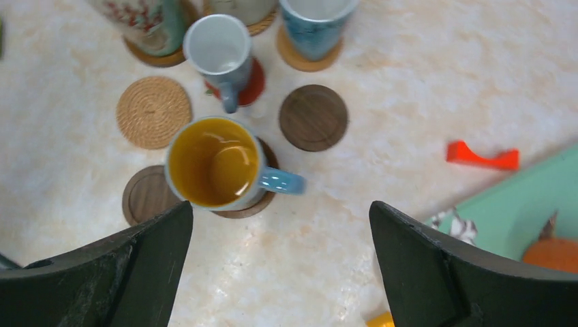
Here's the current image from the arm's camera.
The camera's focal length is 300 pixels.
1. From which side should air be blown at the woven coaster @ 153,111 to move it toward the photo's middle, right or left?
Left.
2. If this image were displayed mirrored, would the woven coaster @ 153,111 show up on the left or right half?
Right.
